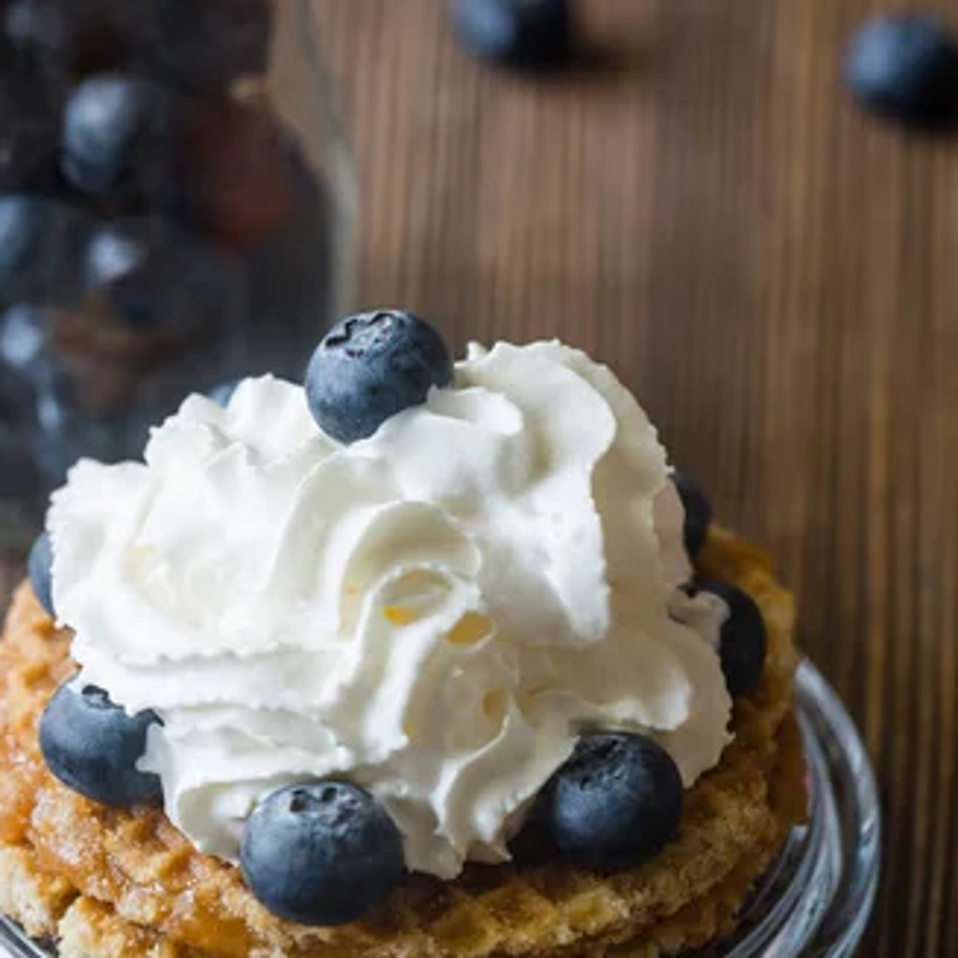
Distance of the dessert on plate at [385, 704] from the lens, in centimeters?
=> approximately 34.5 cm
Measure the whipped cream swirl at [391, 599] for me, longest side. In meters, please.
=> approximately 0.062 m
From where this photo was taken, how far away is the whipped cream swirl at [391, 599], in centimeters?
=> approximately 34.9 cm
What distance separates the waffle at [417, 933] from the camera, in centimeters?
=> approximately 34.5 cm
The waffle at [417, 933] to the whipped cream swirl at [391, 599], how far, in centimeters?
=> approximately 3.2 cm
